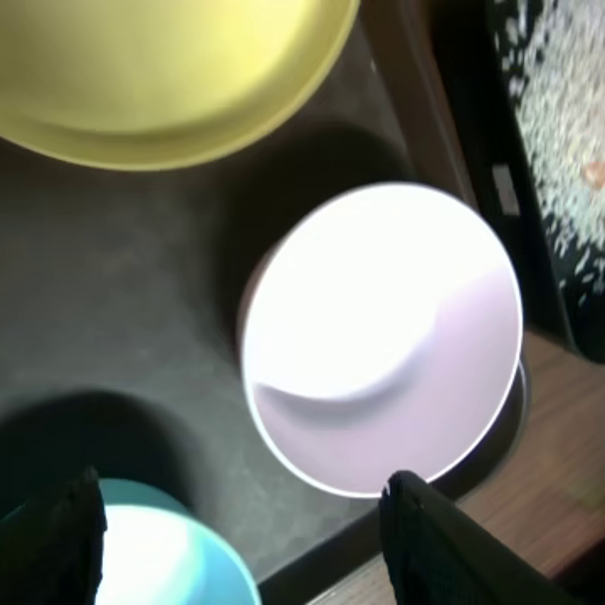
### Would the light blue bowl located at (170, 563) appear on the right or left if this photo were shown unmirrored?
left

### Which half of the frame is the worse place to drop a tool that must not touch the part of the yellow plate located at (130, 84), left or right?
left

